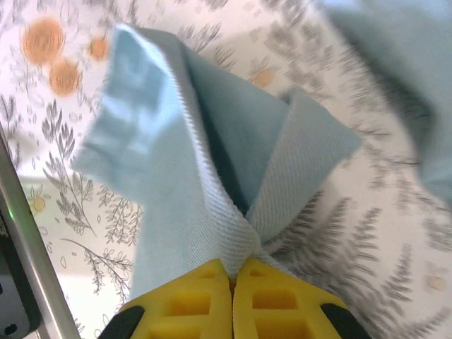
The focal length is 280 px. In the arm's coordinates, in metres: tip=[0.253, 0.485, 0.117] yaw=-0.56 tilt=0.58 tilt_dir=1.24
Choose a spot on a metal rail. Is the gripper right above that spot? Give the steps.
Metal rail: pixel (28, 233)
Going straight down, the gripper lands at: (251, 238)
Gap right in the image: about -0.178 m
Gap up in the image: about 0.003 m
Image right, in the arm's axes = (cos(yaw), sin(yaw)) = (cos(-0.56), sin(-0.56)) = (0.847, -0.531)
Image up, in the arm's axes = (-sin(yaw), cos(yaw)) = (0.531, 0.847)
Move = gap right * image right + gap up * image up = -0.178 * (0.847, -0.531) + 0.003 * (0.531, 0.847) = (-0.149, 0.097) m
Goal = tip + move = (0.253, 0.485) + (-0.149, 0.097) = (0.104, 0.582) m
Length of the move = sqrt((-0.149)^2 + 0.097^2) = 0.178 m
Lined up (within 0.02 m)? 0.178 >= 0.02, so no
